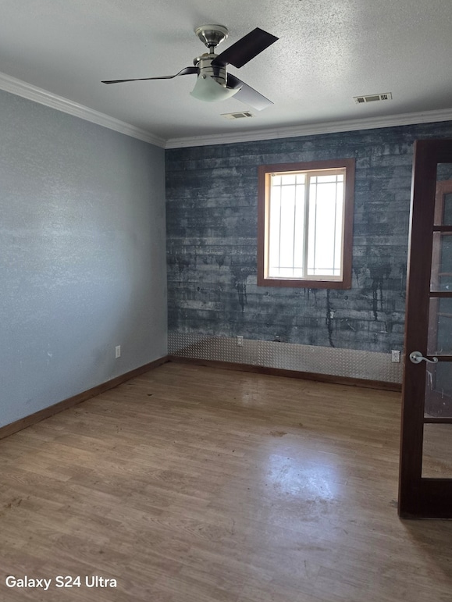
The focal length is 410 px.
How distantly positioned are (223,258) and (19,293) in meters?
2.35

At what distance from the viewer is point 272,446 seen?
3152mm

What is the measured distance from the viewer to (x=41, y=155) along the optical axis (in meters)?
3.41

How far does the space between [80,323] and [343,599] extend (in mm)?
3023

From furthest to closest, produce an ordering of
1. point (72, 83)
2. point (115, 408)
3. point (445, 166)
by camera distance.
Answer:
point (115, 408) → point (72, 83) → point (445, 166)

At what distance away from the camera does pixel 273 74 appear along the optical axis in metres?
2.95

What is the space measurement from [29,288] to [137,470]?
1.70m

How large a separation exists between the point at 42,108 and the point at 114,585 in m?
3.39

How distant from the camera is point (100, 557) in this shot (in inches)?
79.6

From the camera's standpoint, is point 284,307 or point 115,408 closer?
point 115,408

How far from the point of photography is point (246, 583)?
1873 millimetres

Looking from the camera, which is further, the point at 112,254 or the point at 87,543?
the point at 112,254

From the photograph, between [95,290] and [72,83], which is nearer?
[72,83]

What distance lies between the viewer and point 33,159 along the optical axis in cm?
334

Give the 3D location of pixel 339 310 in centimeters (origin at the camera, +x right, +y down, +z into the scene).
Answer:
(123, 10, 447)

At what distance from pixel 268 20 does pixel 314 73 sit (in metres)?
0.85

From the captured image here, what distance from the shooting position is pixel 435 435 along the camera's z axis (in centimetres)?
225

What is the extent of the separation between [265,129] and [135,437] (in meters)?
3.37

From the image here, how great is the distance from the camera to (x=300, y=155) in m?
4.45

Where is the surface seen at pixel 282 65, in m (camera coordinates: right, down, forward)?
(0.39, -1.62, 2.79)

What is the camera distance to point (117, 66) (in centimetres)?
279

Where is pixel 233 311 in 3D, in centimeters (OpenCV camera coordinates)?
(9, 12, 498)

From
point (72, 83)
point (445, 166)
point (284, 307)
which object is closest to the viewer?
point (445, 166)
